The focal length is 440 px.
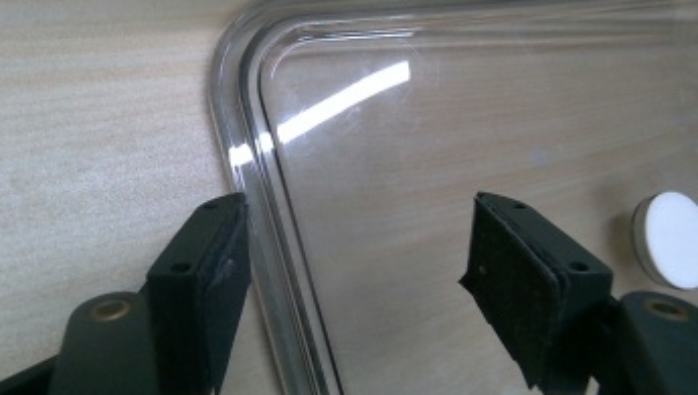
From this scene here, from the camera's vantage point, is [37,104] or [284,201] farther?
[284,201]

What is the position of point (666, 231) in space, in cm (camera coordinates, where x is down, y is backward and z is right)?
(1.3, -18.0, 12.4)

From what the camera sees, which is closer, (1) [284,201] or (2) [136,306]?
(2) [136,306]

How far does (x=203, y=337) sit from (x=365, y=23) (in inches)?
4.30

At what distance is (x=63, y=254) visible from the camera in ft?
0.287

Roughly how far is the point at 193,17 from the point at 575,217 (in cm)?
14.8

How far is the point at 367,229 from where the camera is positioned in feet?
0.406

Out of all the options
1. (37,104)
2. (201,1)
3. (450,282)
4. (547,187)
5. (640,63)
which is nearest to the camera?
(37,104)

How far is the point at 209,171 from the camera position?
0.345 feet

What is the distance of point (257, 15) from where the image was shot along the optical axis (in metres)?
0.120

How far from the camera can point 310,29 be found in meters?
0.128

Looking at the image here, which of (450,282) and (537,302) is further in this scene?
(450,282)

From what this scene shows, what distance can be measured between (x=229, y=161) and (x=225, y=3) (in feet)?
0.144

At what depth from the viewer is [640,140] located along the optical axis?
0.658 ft

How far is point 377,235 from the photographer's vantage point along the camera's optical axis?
125mm

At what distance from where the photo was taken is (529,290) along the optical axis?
7.6 centimetres

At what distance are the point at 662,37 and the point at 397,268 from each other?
0.203 metres

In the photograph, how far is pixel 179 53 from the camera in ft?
0.351

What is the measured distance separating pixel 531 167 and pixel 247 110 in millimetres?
105

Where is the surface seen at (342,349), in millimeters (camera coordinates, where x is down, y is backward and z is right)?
(39, -113, -2)

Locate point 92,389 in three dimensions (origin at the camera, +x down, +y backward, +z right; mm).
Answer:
(21, -46, -28)

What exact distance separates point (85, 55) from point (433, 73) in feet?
0.338

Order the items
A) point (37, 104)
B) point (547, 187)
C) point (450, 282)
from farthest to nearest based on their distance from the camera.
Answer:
point (547, 187) → point (450, 282) → point (37, 104)
